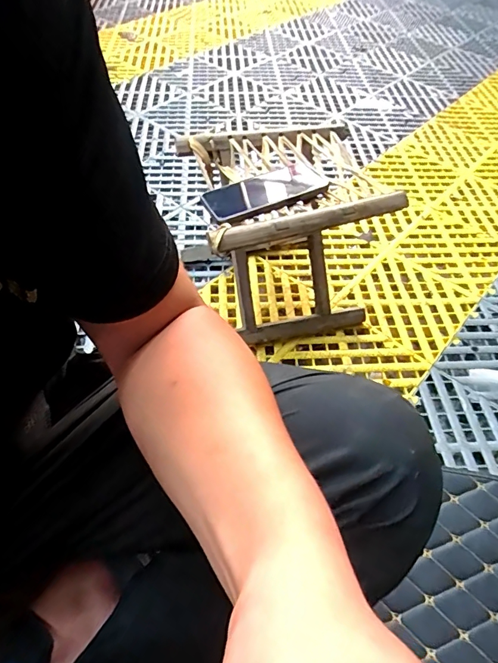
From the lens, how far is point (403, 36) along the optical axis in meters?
1.812

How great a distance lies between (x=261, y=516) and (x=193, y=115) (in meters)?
1.269

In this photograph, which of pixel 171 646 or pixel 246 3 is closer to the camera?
pixel 171 646

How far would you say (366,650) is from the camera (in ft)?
0.412

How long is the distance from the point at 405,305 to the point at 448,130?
0.794 m

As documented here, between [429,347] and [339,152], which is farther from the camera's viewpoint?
[429,347]

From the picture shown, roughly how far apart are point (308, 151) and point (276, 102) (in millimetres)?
783

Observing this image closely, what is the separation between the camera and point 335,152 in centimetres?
67.1

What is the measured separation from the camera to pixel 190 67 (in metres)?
1.474

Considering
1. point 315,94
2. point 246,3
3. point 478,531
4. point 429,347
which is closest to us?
point 478,531

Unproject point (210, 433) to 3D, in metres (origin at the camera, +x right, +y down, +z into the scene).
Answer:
(-0.021, 0.056, 0.231)

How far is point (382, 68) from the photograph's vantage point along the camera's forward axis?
1535 mm

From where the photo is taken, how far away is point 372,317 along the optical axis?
76.7 centimetres

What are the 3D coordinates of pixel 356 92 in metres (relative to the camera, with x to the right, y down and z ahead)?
(0.351, -0.782, 1.379)

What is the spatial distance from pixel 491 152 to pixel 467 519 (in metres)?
1.083

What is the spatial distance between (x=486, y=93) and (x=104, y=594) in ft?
5.798

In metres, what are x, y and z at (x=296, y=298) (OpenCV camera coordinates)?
(0.089, -0.061, 0.794)

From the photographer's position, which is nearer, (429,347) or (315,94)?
(429,347)

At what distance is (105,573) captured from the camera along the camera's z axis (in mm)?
419

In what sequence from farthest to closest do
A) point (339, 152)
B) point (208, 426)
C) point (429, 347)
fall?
point (429, 347), point (339, 152), point (208, 426)

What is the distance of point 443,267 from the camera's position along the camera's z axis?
0.871 meters

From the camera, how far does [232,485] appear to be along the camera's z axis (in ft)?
0.655

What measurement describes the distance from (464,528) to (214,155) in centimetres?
62.8
